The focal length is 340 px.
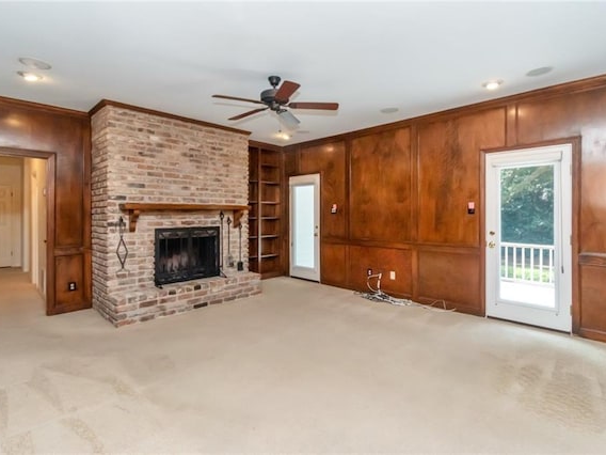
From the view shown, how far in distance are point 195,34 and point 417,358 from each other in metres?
3.37

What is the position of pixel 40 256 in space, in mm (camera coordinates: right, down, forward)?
(-4238, 474, 5571)

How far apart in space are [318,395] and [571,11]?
3298 mm

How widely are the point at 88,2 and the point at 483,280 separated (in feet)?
15.8

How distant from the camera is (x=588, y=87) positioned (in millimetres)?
3531

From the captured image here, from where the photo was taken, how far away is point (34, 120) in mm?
4427

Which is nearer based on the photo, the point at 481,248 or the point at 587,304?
the point at 587,304

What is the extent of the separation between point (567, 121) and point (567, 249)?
1.41 meters

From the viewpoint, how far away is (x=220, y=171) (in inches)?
217

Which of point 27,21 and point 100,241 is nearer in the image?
point 27,21

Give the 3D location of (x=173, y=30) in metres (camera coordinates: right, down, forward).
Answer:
(-1.00, -1.52, 2.65)

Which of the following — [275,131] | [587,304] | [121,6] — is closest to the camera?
[121,6]

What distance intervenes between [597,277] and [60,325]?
240 inches

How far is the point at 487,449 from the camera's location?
1.94 metres

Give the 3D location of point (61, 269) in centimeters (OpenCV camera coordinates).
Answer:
(-326, 57, 466)

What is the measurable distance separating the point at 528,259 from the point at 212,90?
14.4 ft

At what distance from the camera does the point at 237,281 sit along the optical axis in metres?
5.29

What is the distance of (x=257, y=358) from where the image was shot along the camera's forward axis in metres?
3.16

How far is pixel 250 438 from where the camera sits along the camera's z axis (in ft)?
6.75

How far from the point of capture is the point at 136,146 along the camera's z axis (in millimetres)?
4559

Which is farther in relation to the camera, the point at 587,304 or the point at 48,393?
the point at 587,304

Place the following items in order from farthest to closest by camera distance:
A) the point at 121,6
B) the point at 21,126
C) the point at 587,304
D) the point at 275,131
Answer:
the point at 275,131, the point at 21,126, the point at 587,304, the point at 121,6

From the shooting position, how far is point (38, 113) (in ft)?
14.6
